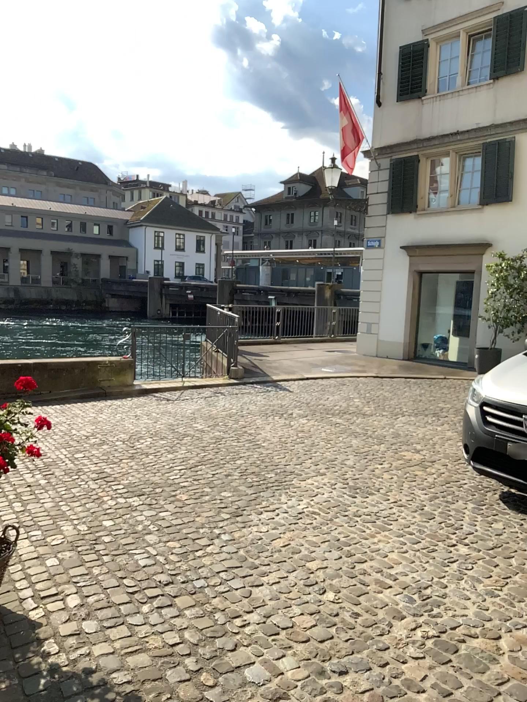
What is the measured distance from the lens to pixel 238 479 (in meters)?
4.75

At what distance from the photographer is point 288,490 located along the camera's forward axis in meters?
4.48

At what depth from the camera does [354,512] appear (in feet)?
13.3

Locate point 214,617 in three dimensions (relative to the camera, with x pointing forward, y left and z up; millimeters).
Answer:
(2697, 232, -1234)

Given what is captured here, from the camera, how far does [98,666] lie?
234 cm

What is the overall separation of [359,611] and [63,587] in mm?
1485

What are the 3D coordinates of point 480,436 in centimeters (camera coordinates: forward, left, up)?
(457, -168, -68)

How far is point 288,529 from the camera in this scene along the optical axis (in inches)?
148

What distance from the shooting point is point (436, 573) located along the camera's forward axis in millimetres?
3174

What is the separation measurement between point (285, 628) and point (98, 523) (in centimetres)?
173

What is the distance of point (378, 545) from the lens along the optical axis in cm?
351

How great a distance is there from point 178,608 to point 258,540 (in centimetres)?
89

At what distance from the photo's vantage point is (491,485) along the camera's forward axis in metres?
4.66

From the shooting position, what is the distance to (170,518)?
3.96 meters

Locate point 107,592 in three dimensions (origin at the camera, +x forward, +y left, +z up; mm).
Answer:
(2922, 785, -1214)
